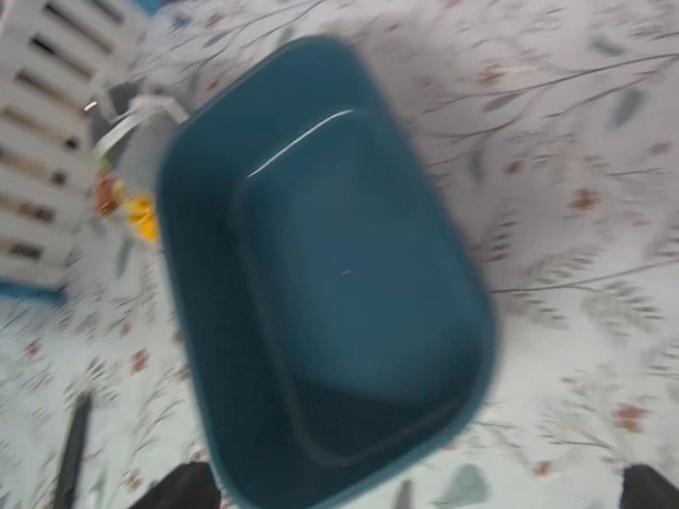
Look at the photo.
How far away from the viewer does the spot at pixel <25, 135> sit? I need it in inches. 16.9
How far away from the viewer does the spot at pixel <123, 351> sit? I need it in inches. 15.6
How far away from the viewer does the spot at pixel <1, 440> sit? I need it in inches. 17.0
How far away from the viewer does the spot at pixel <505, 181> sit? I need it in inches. 10.6
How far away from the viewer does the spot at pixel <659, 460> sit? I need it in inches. 7.7
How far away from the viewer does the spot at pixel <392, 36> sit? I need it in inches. 13.8
